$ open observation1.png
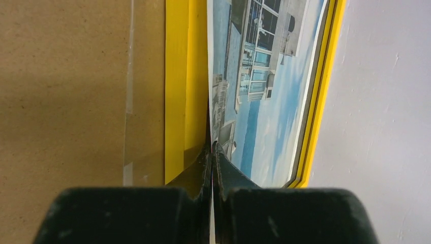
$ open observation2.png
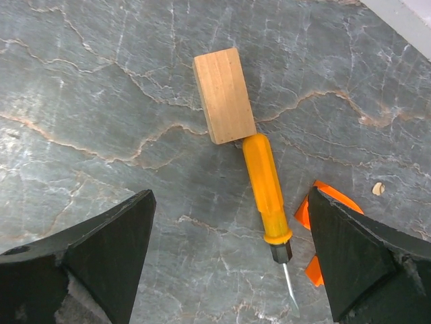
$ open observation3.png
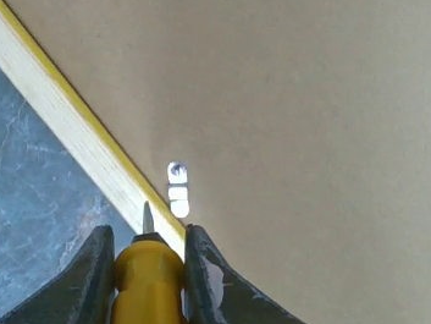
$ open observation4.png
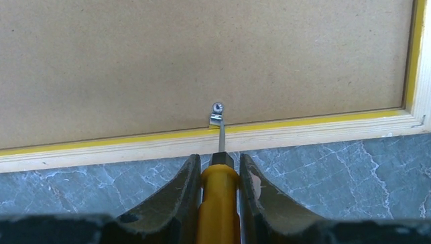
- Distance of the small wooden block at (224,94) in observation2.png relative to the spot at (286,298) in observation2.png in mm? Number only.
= 158
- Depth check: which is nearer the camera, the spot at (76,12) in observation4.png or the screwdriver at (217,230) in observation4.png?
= screwdriver at (217,230) in observation4.png
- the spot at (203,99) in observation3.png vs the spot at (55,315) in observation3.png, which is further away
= spot at (203,99) in observation3.png
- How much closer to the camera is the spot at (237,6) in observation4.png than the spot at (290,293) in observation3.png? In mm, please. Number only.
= 77
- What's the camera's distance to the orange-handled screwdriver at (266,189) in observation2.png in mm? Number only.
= 183
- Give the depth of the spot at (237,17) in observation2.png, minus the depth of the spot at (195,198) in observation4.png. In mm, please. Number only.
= 70
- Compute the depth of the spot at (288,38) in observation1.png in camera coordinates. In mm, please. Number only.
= 247
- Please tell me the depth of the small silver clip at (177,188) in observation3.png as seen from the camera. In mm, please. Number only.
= 229
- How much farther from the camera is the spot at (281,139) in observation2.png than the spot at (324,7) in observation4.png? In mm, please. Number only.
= 37
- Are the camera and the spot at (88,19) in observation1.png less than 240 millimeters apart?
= yes
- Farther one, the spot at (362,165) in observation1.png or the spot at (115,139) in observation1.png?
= spot at (362,165) in observation1.png
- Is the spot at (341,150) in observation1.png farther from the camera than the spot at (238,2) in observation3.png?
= yes
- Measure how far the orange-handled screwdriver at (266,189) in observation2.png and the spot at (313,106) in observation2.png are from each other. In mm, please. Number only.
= 67
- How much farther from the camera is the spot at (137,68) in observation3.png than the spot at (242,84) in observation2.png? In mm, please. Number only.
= 47
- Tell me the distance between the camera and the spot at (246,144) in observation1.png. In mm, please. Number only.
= 219
